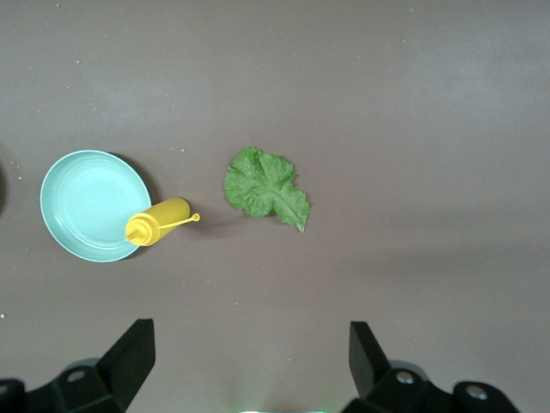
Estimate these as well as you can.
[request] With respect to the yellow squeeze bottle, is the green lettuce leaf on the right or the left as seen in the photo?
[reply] right
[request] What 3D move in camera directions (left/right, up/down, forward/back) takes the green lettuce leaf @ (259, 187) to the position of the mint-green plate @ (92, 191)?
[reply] 29.8 cm left, 0.6 cm down and 2.4 cm forward
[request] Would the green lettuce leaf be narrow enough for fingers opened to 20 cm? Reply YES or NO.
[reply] YES
